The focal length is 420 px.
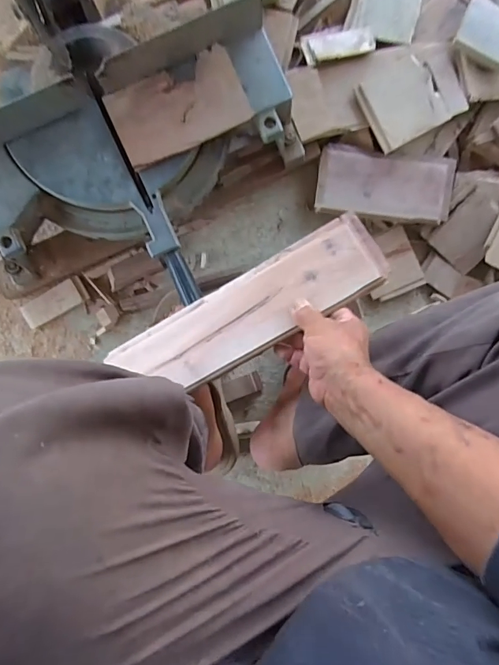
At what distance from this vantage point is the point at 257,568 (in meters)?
0.26

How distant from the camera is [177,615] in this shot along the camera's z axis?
0.693 feet

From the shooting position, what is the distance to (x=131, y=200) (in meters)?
0.53

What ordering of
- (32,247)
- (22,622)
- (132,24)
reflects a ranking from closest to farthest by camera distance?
(22,622)
(132,24)
(32,247)

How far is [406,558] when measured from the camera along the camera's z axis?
0.31 meters

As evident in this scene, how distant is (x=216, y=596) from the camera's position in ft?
0.77

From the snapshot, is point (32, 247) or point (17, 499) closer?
point (17, 499)

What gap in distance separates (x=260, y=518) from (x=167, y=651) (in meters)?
0.11

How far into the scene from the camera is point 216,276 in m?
0.64

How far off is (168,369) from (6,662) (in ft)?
1.20

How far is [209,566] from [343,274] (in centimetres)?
34.5

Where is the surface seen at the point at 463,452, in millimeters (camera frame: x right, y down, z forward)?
(159, 89, 312)

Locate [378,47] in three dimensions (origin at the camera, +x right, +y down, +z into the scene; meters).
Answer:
(0.179, -0.396, 0.583)

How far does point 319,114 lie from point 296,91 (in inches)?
1.87

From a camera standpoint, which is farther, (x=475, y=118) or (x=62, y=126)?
(x=475, y=118)

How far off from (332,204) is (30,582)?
563 mm

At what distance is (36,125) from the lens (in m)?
0.50

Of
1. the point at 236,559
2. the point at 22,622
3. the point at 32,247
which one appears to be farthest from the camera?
the point at 32,247

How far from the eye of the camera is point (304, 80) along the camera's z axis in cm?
58.6

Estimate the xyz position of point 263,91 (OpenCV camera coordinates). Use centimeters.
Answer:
(1.8, -30.1, 52.3)

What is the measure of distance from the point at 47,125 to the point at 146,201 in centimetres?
14.6

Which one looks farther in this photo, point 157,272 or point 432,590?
point 157,272

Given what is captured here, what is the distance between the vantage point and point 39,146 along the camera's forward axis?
0.52 meters
